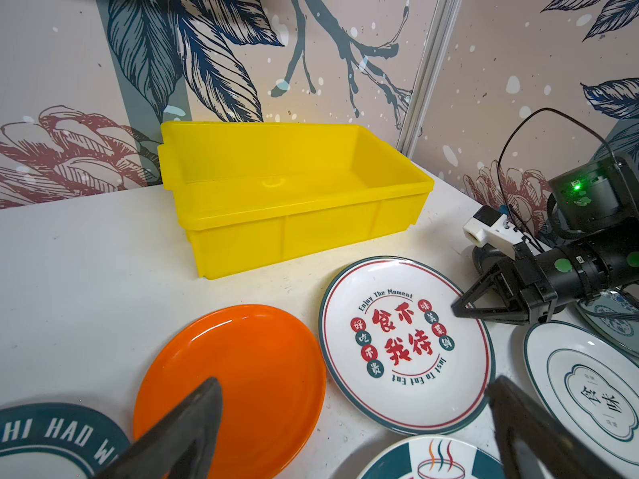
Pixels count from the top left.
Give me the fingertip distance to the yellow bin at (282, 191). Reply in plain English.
Around 44.2 centimetres to the yellow bin.

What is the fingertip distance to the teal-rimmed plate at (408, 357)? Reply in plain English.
23.3 centimetres.

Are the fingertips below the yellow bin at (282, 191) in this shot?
Yes.

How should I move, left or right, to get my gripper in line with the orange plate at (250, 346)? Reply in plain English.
My answer: left.

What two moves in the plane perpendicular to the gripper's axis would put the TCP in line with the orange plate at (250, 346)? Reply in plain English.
It's 10.5 centimetres left and 13.0 centimetres down.

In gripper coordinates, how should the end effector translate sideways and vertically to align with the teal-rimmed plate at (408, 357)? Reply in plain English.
It's 6.1 centimetres right and 16.6 centimetres down.

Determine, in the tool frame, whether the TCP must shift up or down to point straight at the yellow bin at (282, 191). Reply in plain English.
Move the gripper down.

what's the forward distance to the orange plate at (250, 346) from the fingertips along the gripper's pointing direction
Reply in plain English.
Around 13.4 centimetres forward.

